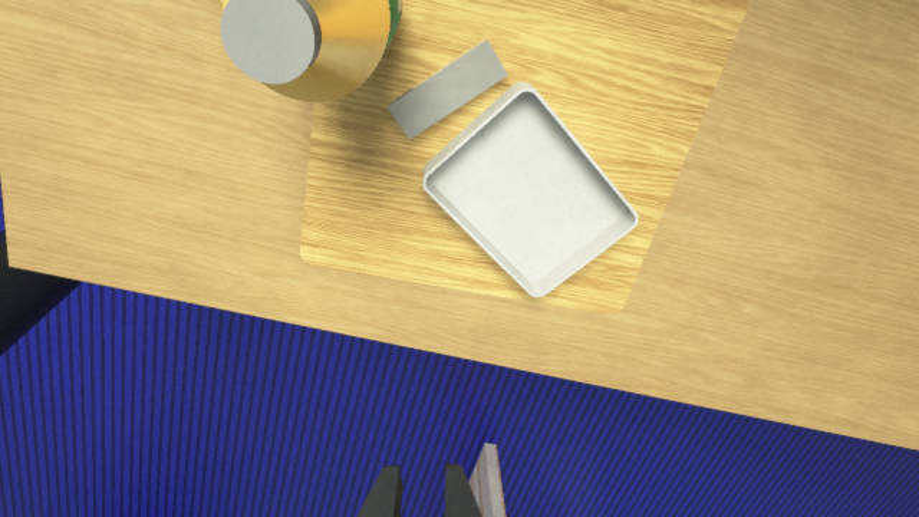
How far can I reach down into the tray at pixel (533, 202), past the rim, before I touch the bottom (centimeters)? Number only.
2.1
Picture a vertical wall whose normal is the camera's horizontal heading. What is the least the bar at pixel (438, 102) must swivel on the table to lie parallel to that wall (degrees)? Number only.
33
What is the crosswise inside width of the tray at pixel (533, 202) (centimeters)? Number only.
9.8
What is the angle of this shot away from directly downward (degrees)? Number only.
28
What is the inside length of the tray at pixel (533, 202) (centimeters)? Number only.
13.3
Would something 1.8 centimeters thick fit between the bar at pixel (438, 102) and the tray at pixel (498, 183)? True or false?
False.
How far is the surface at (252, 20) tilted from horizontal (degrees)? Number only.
0
